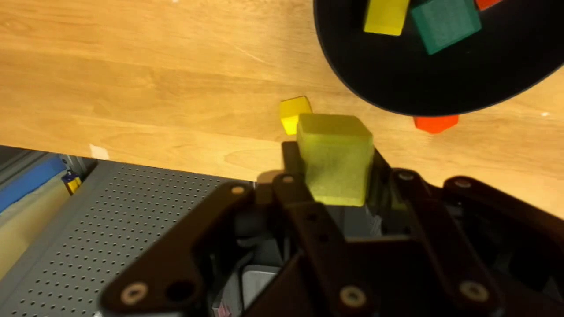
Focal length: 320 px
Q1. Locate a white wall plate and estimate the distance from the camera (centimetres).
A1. I don't see a white wall plate.

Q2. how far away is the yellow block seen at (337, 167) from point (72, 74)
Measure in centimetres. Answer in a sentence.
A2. I'd say 35.5 cm.

